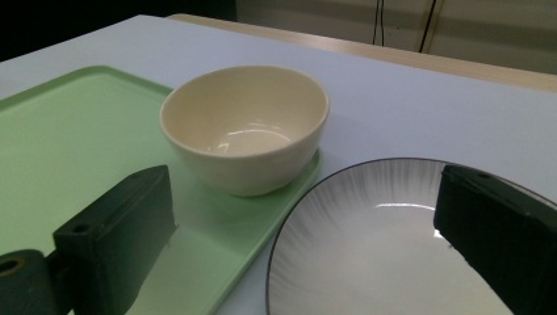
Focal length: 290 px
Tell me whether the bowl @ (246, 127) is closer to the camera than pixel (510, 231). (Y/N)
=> N
